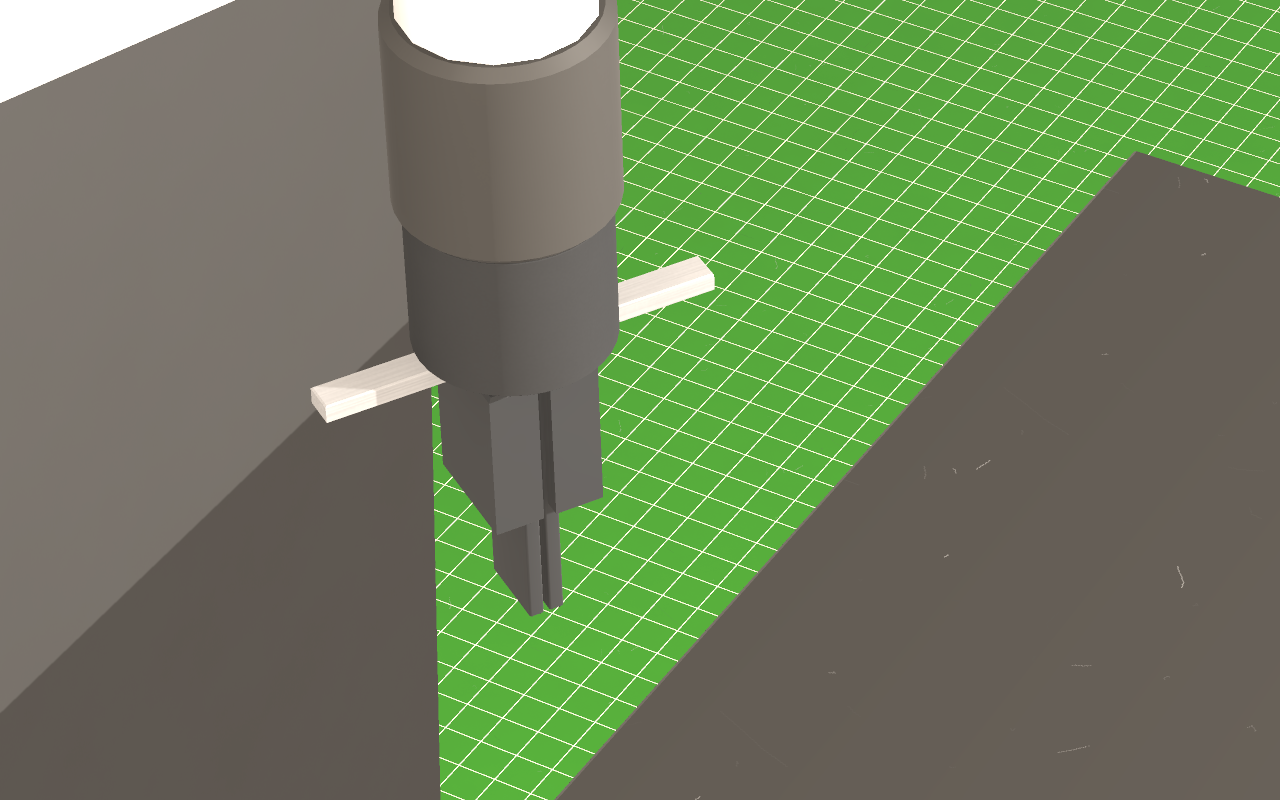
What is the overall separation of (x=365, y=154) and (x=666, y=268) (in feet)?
2.330

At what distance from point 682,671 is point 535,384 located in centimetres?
35.1

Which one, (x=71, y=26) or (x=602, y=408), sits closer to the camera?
(x=71, y=26)

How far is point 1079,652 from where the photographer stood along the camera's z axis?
173.8 centimetres

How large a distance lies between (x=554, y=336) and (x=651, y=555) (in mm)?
1744

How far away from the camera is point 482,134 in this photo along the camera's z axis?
1.336m

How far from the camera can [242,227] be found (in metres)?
2.060

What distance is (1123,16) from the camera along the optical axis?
3.591 metres

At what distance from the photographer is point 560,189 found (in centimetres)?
135.2

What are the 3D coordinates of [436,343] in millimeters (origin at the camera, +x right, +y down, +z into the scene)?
(-54, -15, 1393)

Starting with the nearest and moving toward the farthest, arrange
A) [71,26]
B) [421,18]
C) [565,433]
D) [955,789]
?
[71,26]
[421,18]
[565,433]
[955,789]

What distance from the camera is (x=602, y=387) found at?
10.681 feet

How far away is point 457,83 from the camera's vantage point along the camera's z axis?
1.327 m

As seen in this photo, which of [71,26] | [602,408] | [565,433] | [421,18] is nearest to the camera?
[71,26]

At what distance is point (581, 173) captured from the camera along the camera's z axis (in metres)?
1.354

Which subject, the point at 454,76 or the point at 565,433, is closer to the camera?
the point at 454,76

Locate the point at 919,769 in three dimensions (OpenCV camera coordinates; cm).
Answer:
(9.0, 11.9, 169.1)

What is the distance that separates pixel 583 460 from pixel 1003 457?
41.3 cm

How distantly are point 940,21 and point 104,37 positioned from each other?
2498mm

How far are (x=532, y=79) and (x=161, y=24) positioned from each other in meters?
0.198

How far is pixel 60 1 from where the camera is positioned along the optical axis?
108.9 centimetres

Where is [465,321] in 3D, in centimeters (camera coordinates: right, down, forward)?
(-4.6, -2.1, 138.1)

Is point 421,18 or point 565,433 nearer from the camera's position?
point 421,18
